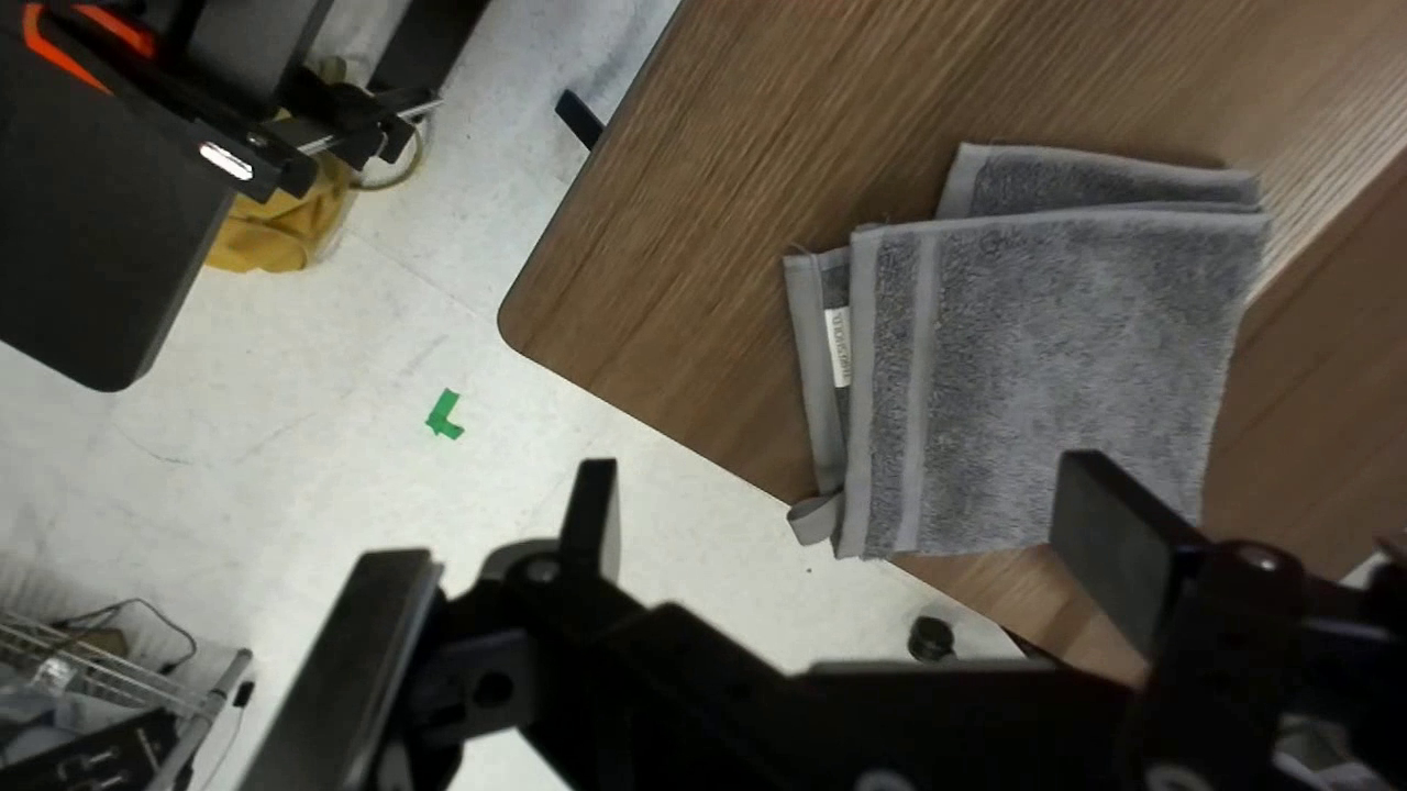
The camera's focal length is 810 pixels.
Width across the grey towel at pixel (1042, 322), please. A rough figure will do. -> Best guess: 179 mm.
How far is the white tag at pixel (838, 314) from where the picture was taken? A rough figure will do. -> About 370 mm from the camera.
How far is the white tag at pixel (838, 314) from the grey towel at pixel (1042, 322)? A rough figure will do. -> I'd say 92 mm.
